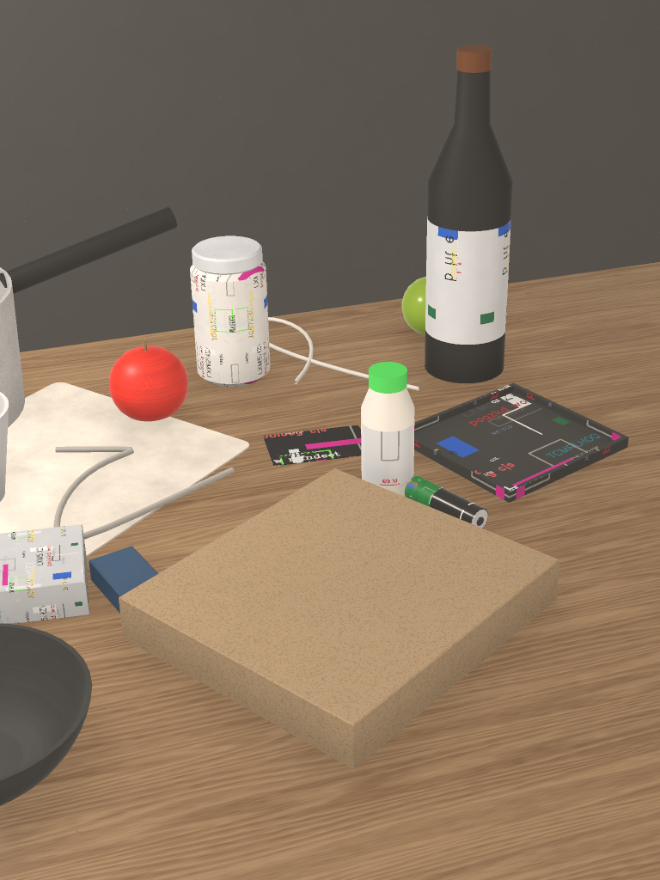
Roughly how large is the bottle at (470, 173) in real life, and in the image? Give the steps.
Real span ≈ 30.5 cm
Opposite edges: (464, 383), (474, 45)
Span in the image = √((474 - 464)² + (383 - 45)²) = 338 px
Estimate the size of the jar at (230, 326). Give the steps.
Real span ≈ 13.9 cm
Opposite edges: (226, 236), (233, 386)
Span in the image = √((233 - 226)² + (386 - 236)²) = 150 px
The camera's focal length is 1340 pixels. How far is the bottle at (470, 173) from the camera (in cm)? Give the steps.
Distance from the camera = focal length · real span / span in the image = 1340 · 30.5 / 338 = 120.9 cm
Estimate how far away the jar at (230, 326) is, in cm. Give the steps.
Distance from the camera = focal length · real span / span in the image = 1340 · 13.9 / 150 = 124.2 cm
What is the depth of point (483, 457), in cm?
113.1
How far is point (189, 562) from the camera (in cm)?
94.2
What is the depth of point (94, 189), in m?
1.593
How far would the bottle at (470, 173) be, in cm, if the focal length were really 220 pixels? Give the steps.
Distance from the camera = focal length · real span / span in the image = 220 · 30.5 / 338 = 19.9 cm
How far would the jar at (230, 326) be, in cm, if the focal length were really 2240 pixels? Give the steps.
Distance from the camera = focal length · real span / span in the image = 2240 · 13.9 / 150 = 207.6 cm
